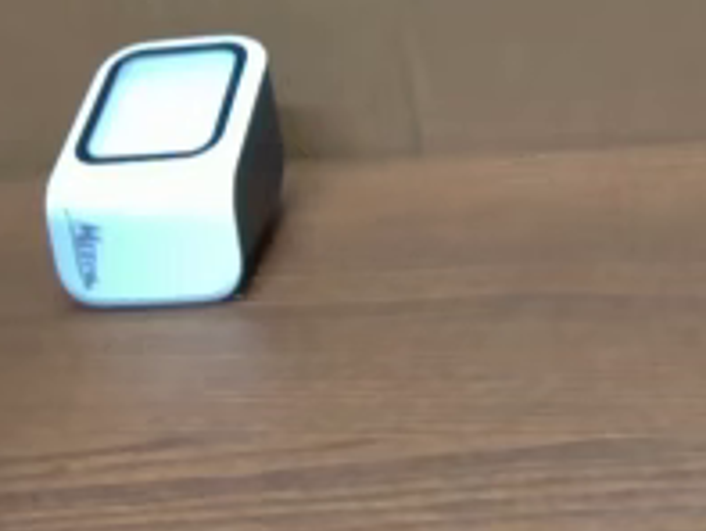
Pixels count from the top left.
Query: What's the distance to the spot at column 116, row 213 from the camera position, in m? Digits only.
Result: 0.53
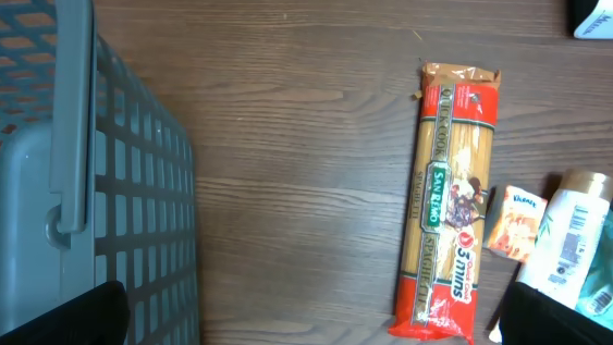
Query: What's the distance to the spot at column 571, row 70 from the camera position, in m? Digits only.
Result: 0.43
